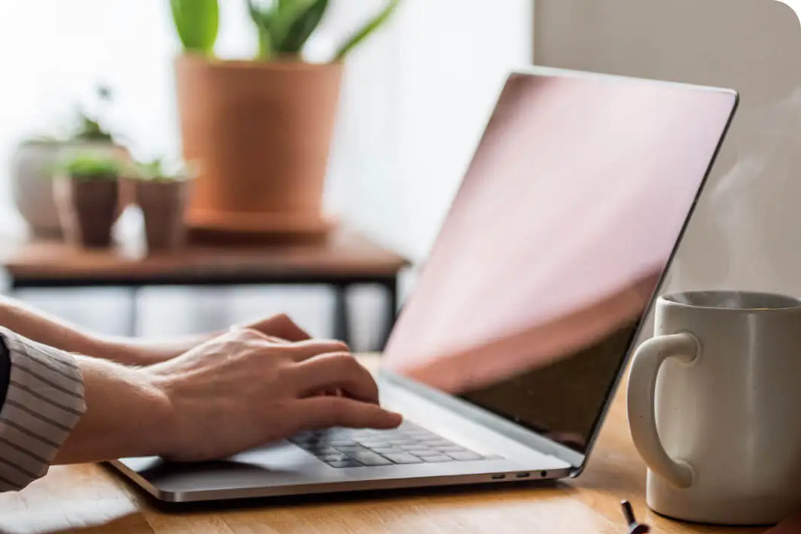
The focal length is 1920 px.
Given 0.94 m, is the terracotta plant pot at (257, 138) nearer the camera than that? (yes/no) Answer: no
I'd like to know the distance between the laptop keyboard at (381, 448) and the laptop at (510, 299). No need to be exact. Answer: 0.16 m
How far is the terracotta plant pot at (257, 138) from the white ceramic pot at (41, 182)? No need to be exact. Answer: 0.24 m
